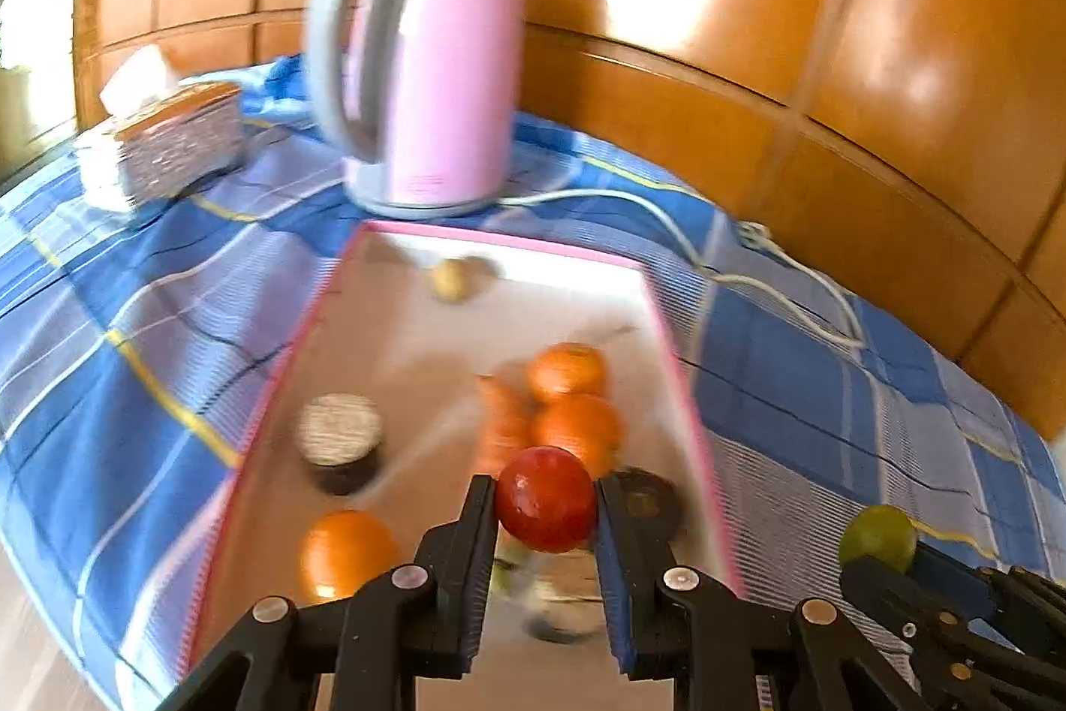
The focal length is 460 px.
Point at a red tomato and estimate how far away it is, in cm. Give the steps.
Location: (546, 498)
Opposite edges: (495, 499), (595, 499)
Span in pixels = 595 - 495 = 100 px
Real span ~ 2.4 cm
Depth = focal length * real span / span in pixels = 460 * 2.4 / 100 = 11.0 cm
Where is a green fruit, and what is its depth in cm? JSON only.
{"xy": [879, 537], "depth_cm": 12.4}
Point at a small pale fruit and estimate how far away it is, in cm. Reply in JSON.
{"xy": [449, 281], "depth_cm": 25.8}
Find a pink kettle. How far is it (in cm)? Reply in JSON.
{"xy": [426, 63], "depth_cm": 25.4}
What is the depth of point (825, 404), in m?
0.289
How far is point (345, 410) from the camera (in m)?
0.169
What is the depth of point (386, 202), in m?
0.323
